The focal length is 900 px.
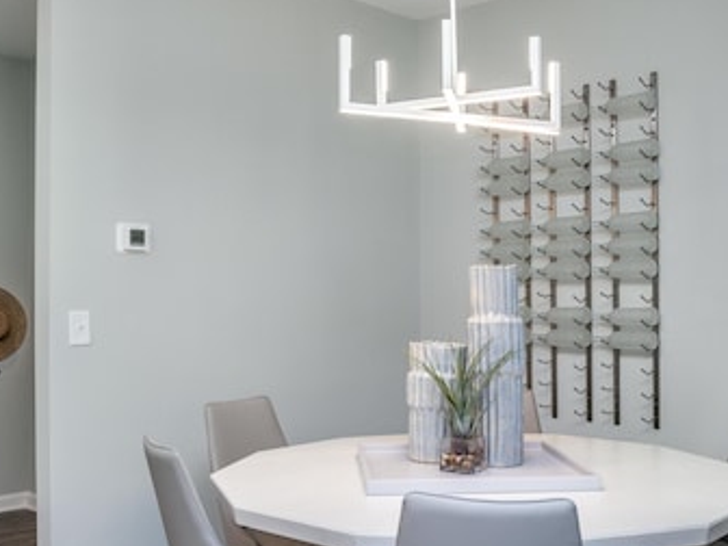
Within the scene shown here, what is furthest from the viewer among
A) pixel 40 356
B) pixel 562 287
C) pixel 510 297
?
pixel 562 287

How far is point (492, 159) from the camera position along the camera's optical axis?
421cm

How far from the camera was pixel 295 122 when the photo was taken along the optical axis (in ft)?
13.2

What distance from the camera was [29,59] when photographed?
534cm

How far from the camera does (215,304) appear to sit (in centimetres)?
370

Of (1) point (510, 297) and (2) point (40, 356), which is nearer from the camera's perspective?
(1) point (510, 297)

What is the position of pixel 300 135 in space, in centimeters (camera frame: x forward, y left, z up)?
(404, 28, 61)

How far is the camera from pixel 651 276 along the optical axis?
11.8 feet

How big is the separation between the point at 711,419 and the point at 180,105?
2.41 m

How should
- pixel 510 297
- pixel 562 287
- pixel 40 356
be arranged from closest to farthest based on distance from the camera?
pixel 510 297 < pixel 40 356 < pixel 562 287

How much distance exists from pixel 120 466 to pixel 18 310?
221 centimetres

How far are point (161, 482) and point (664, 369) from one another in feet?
7.27

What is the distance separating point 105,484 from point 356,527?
5.79ft

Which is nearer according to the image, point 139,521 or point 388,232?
point 139,521

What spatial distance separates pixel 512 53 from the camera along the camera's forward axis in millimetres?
4170

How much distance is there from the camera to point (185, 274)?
11.8 ft

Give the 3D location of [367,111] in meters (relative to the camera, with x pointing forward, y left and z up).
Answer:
(2.43, -0.01, 0.43)

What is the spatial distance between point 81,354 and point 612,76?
2.40m

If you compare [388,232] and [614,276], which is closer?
[614,276]

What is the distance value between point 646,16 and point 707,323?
1.28 metres

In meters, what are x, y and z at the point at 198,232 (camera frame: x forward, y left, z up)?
(3.66, 0.66, 0.16)

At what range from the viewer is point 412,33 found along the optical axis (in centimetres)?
457

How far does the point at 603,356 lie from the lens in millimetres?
3780
